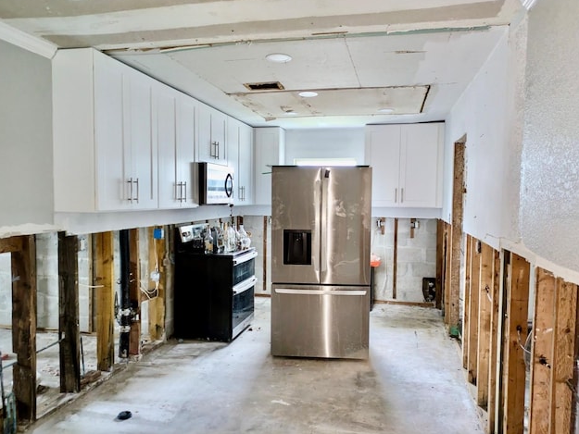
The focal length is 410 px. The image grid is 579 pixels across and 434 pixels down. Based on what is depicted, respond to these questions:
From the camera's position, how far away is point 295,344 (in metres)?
3.89

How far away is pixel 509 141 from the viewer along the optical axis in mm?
2050

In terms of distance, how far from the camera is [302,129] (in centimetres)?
563

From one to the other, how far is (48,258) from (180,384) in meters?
2.57

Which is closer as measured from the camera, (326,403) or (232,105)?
(326,403)

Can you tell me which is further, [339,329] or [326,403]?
[339,329]

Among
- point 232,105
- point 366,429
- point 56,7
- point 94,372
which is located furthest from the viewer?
point 232,105

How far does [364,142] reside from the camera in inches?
210

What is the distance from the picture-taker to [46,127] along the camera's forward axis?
255cm

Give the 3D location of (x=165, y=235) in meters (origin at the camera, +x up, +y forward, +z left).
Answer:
(-0.19, 4.24, 1.29)

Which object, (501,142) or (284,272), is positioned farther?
(284,272)

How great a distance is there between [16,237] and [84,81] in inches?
42.1

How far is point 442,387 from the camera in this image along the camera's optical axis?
326cm

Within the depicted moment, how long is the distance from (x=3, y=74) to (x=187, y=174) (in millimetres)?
1654

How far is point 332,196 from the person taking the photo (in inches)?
150

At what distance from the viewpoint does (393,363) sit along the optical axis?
3.77 m

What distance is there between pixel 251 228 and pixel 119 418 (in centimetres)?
346

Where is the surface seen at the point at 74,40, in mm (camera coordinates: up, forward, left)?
(1033, 2378, 1255)

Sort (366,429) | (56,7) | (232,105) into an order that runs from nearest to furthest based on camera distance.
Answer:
(56,7), (366,429), (232,105)

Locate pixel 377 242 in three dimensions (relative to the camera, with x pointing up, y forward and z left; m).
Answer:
(-0.36, 5.65, -1.21)

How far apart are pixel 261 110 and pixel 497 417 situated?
10.9 ft

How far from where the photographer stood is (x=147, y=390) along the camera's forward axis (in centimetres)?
319

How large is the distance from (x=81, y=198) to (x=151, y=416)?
156 centimetres
